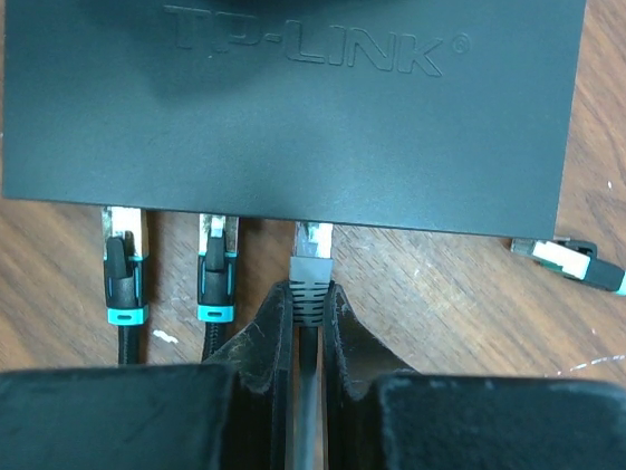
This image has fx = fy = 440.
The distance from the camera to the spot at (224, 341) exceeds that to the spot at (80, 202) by 0.033 meters.
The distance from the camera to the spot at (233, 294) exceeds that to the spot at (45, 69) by 0.030 meters.
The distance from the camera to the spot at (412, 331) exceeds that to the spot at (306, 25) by 0.041 meters.
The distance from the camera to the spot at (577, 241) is 0.151 meters.
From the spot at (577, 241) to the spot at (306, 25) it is 0.116 meters.
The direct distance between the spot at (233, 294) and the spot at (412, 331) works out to 0.065 meters.
